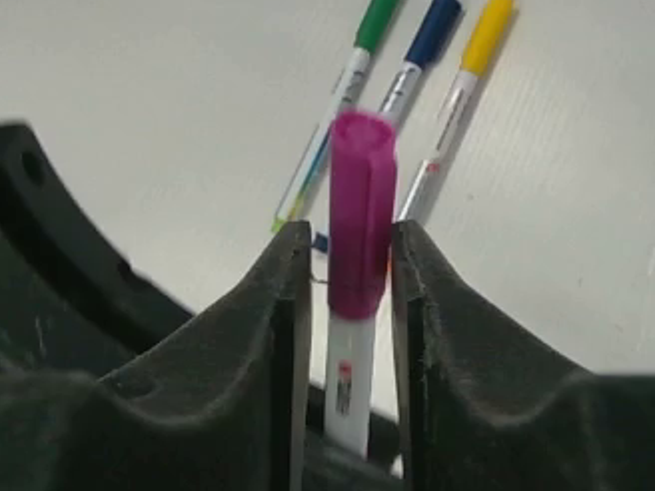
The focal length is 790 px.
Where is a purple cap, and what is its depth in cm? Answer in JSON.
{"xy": [364, 142], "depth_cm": 13.9}
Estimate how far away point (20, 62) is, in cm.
50.0
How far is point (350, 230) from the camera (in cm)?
14.5
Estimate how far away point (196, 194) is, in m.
0.411
